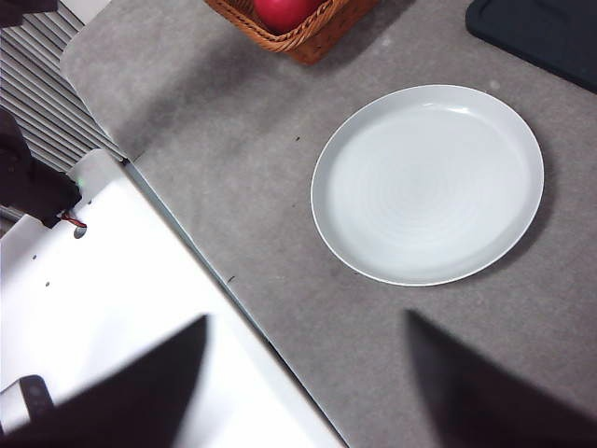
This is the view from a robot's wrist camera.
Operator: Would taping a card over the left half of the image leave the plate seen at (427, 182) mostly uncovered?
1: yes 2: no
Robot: 1
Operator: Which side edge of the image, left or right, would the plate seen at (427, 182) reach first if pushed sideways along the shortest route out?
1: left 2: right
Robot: 2
